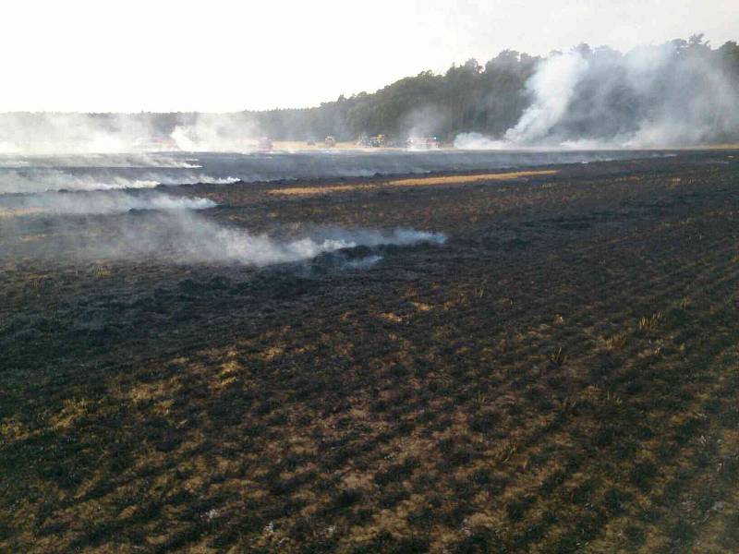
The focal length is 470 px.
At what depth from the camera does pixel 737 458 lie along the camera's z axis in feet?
20.3

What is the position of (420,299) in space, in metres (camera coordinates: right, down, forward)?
(1.44, 0.63, 13.05)

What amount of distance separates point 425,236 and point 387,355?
12.0 m

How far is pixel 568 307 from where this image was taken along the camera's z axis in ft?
39.7

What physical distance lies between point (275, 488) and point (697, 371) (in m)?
7.74

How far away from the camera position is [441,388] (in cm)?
822

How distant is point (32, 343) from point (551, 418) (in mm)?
10753

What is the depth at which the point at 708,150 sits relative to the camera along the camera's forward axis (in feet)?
238

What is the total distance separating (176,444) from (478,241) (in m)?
15.5

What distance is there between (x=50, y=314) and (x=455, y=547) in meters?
11.8

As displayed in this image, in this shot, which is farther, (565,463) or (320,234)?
(320,234)

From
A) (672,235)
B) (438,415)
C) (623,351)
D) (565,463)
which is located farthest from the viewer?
(672,235)

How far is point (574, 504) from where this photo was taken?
5.46 m

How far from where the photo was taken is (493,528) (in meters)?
5.09

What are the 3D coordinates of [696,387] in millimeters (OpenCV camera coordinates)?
(5591, 1890, 7977)

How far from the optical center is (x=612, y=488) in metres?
5.70

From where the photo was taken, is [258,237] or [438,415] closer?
[438,415]

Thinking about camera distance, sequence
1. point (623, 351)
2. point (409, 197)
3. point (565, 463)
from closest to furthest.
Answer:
point (565, 463) < point (623, 351) < point (409, 197)

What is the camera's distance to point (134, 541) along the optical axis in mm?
4965

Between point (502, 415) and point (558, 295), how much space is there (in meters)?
6.65

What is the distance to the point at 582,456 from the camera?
20.9 feet

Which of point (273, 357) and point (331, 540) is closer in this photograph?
point (331, 540)

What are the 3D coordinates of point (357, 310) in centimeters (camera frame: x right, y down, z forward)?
(-33, 89, 1228)
